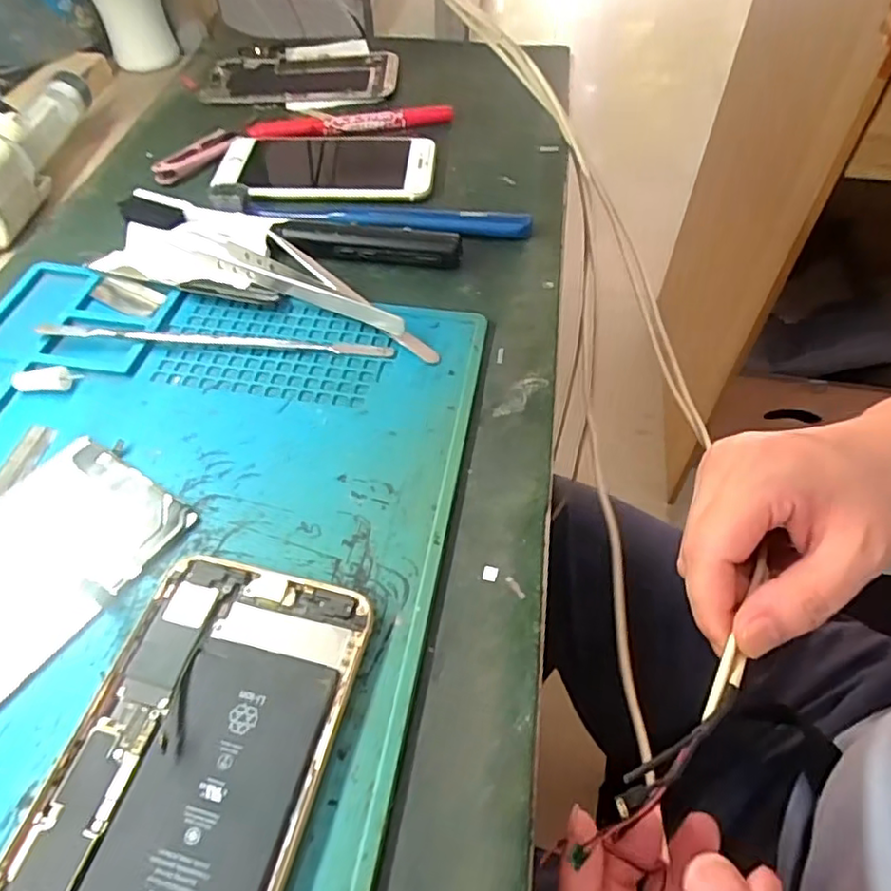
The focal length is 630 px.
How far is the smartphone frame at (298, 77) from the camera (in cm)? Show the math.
Edge pixels: (202, 86), (398, 78)
Real span across the line of sight ~ 15.2 cm
Apparent span = sqrt((398 - 202)**2 + (86 - 78)**2) = 196 px
Distance from the camera = focal length * real span / apparent span = 630 * 15.2 / 196 = 48.9 cm
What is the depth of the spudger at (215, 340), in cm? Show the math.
Edge pixels: (35, 329), (394, 353)
Real span across the line of sight ~ 17.2 cm
Apparent span = sqrt((394 - 35)**2 + (353 - 329)**2) = 360 px
Distance from the camera = focal length * real span / apparent span = 630 * 17.2 / 360 = 30.1 cm
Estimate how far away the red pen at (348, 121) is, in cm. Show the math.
Edge pixels: (246, 132), (454, 115)
Real span across the line of sight ~ 14.3 cm
Apparent span = sqrt((454 - 246)**2 + (132 - 115)**2) = 209 px
Distance from the camera = focal length * real span / apparent span = 630 * 14.3 / 209 = 43.1 cm
